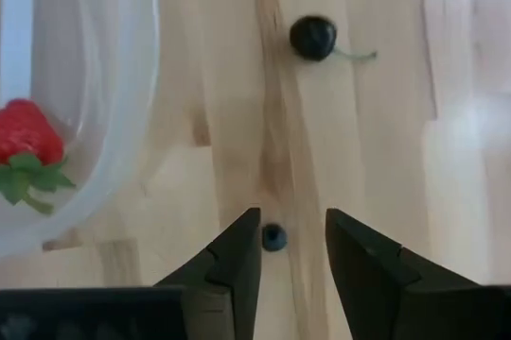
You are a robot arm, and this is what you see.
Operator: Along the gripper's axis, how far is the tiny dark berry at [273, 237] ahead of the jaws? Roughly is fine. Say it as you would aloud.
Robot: six centimetres
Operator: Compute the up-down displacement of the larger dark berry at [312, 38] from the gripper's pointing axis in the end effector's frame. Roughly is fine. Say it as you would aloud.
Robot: six centimetres up
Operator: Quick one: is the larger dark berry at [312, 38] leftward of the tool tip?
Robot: no
